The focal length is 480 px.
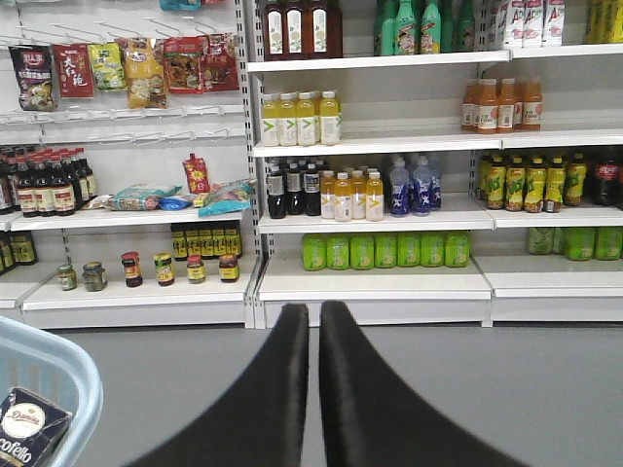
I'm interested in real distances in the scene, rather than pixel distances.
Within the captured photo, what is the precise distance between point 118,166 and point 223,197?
54.9cm

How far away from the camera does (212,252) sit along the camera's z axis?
83.22 inches

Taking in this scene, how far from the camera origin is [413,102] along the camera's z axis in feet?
6.509

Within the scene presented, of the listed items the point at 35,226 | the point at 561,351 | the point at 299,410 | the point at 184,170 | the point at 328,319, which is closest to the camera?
the point at 299,410

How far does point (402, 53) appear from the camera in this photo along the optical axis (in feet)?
5.440

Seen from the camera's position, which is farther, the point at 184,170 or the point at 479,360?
the point at 184,170

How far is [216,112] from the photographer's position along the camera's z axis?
6.620ft

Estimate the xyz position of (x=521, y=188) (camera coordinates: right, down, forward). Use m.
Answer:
(0.800, -0.107, 1.821)

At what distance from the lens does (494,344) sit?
175.4 centimetres

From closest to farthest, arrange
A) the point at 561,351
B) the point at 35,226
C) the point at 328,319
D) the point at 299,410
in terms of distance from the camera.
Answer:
1. the point at 299,410
2. the point at 328,319
3. the point at 561,351
4. the point at 35,226

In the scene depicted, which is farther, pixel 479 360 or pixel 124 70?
pixel 124 70

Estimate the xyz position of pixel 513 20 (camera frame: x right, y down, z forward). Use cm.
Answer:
(69.8, -66.8, 165.4)

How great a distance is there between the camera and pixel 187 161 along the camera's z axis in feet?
6.834

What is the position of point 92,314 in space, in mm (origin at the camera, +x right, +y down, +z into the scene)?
(-849, 388, 1916)

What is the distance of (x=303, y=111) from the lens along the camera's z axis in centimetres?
169.8

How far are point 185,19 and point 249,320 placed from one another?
1.223 meters

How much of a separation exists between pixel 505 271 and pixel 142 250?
1.559 meters

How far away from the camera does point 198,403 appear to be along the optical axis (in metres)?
1.532

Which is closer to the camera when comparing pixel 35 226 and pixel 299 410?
pixel 299 410

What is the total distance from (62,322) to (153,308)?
376 mm

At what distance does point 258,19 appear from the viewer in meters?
1.896

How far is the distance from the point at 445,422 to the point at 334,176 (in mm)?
1819

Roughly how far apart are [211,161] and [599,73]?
63.11 inches
